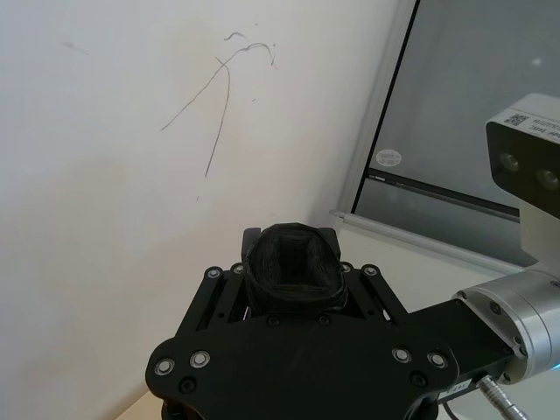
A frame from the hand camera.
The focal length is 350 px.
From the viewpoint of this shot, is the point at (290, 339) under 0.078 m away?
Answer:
No.
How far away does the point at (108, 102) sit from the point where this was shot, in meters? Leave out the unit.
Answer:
0.216
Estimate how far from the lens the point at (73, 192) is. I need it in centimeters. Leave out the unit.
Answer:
22.0
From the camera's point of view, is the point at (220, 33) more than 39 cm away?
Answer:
No.
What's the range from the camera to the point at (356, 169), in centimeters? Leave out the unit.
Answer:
98.0
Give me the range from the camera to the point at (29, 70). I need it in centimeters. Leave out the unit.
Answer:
16.9
